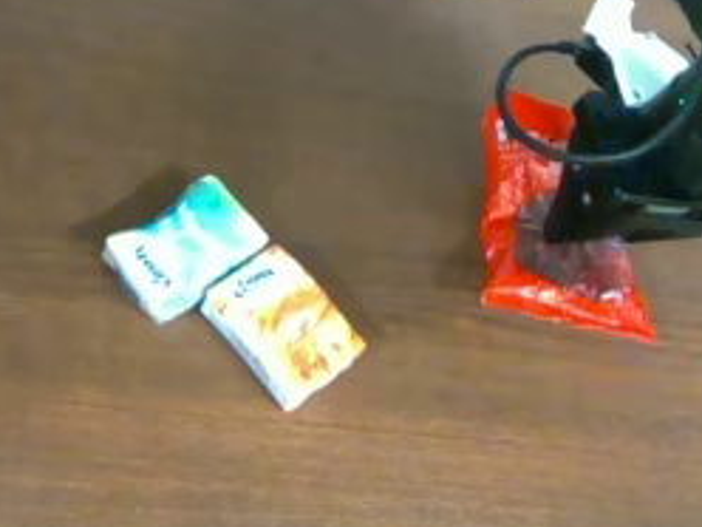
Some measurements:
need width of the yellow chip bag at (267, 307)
roughly 5.4 centimetres
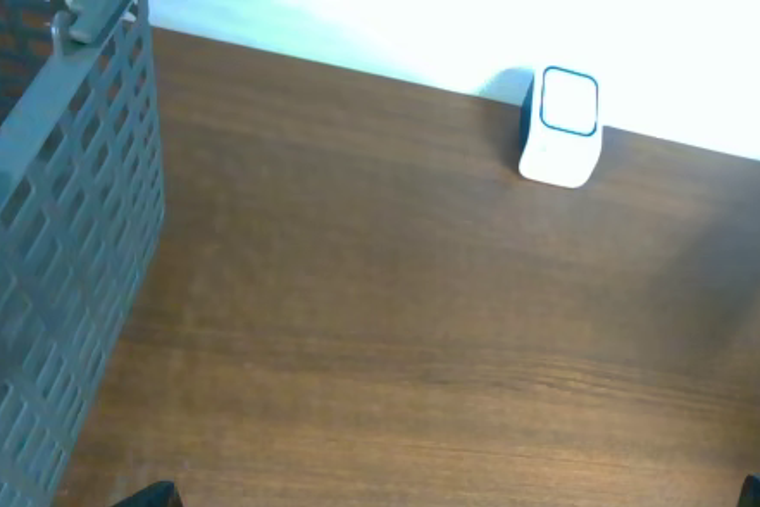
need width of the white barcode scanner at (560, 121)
roughly 9.4 centimetres
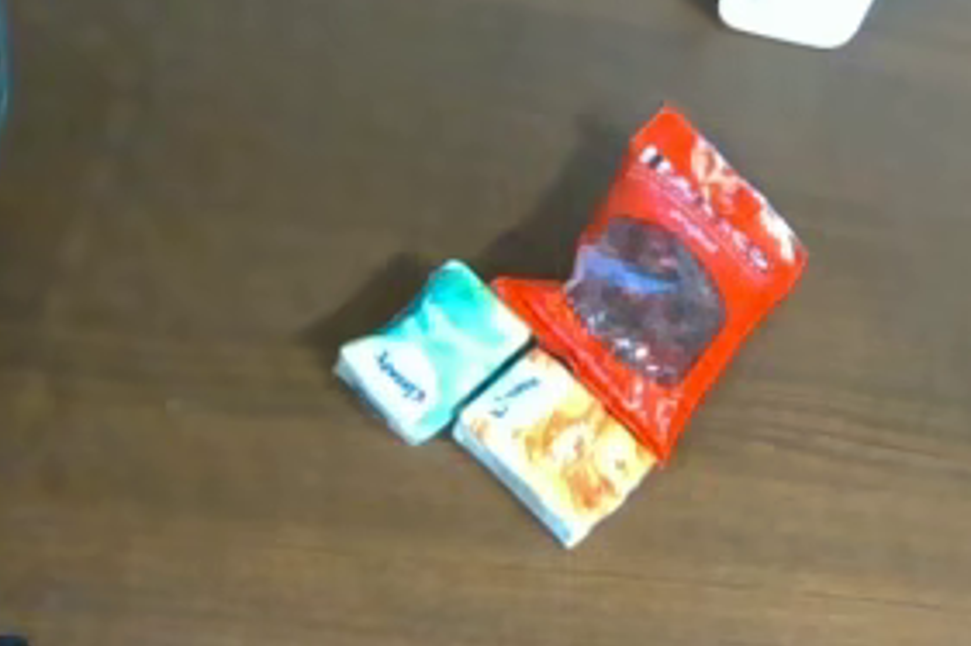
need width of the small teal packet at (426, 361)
roughly 4.7 centimetres
